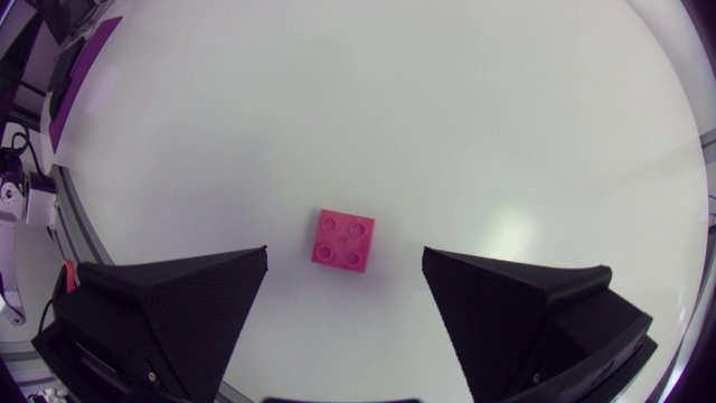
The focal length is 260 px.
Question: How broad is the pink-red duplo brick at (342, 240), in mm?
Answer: About 30 millimeters

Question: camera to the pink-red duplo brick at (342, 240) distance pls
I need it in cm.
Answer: About 13.9 centimeters

